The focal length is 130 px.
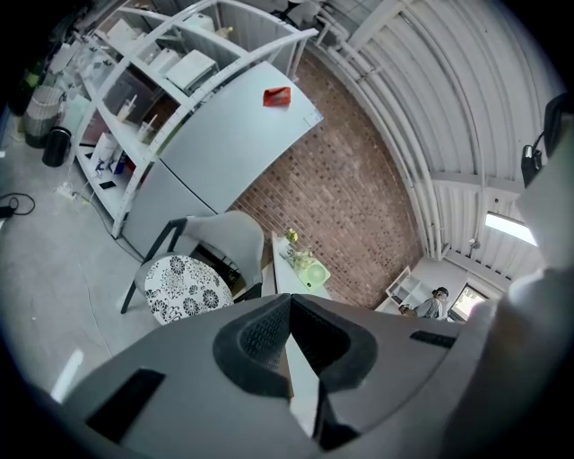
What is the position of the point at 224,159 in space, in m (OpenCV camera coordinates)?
(-0.347, -0.368, 0.645)

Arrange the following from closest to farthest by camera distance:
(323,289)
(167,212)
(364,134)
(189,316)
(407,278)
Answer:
(189,316) → (167,212) → (323,289) → (364,134) → (407,278)

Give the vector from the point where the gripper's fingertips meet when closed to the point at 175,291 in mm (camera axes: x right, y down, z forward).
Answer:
(-443, 193, 290)

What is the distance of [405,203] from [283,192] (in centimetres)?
197.6

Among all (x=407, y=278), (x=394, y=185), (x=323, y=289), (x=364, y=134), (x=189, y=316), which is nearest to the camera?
(x=189, y=316)

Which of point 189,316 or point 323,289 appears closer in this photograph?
point 189,316

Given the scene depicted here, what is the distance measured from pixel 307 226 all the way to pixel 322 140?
969 millimetres

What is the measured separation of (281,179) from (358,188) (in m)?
0.95

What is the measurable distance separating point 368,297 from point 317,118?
286.3 centimetres

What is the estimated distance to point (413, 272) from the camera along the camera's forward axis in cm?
239.9

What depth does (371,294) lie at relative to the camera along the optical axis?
87.85 inches

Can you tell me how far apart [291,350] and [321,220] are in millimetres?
1398

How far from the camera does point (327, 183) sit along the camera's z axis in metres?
1.44

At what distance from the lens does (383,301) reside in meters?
2.27

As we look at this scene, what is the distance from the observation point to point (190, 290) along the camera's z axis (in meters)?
0.48

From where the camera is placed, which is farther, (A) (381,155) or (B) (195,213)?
(A) (381,155)

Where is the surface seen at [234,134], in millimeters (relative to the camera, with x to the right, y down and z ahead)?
(-293, -496, 616)

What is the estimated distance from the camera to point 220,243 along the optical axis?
736mm

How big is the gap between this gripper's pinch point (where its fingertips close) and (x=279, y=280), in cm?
49.7

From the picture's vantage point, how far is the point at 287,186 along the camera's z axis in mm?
1366

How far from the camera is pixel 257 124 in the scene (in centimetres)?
62.1

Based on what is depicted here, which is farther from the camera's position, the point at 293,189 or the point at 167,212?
the point at 293,189

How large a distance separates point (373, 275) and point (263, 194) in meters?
2.21

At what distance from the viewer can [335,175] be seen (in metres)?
1.43

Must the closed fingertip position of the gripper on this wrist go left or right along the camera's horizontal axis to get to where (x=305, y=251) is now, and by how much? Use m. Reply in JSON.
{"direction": "right", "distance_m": 0.101}

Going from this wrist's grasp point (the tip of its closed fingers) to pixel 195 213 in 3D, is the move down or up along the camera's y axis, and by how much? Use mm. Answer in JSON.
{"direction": "up", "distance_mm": 132}

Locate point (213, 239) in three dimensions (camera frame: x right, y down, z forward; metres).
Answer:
(-0.434, 0.071, 0.712)
